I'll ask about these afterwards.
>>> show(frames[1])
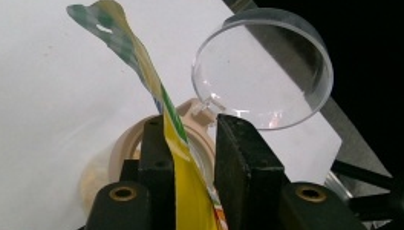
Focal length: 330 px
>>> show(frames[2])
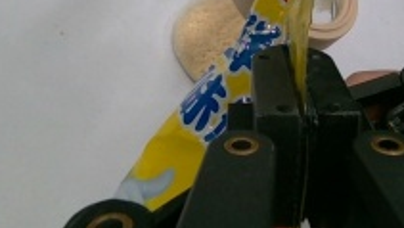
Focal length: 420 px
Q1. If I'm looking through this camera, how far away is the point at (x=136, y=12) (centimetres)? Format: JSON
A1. {"estimate_cm": 27.2}

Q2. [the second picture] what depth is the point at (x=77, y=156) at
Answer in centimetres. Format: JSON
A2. {"estimate_cm": 22.9}

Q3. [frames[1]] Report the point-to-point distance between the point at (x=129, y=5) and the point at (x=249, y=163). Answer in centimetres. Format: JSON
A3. {"estimate_cm": 31.4}

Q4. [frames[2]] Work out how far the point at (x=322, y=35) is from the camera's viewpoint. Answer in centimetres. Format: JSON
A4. {"estimate_cm": 20.5}

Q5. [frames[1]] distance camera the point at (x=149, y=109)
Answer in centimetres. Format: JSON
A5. {"estimate_cm": 32.3}

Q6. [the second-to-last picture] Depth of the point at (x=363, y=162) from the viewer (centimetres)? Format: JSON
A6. {"estimate_cm": 158.5}

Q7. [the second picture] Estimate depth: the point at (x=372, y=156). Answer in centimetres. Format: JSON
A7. {"estimate_cm": 7.0}

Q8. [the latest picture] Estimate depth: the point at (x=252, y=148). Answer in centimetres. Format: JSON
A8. {"estimate_cm": 7.5}

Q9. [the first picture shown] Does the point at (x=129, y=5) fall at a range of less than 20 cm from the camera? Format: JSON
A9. {"estimate": false}

